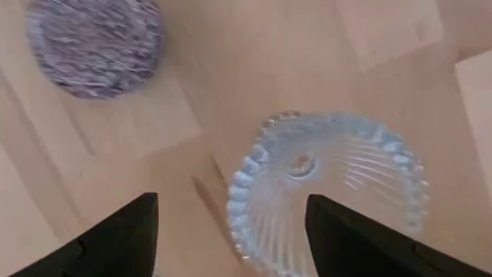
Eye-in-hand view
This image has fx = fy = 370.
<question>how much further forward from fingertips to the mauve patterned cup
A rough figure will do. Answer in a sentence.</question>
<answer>In the gripper's forward direction, the gap from the tips to the mauve patterned cup measures 8cm.</answer>
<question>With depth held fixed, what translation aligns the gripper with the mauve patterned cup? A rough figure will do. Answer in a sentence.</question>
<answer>To point right at the mauve patterned cup, I need to shift 6cm left and 6cm up.</answer>
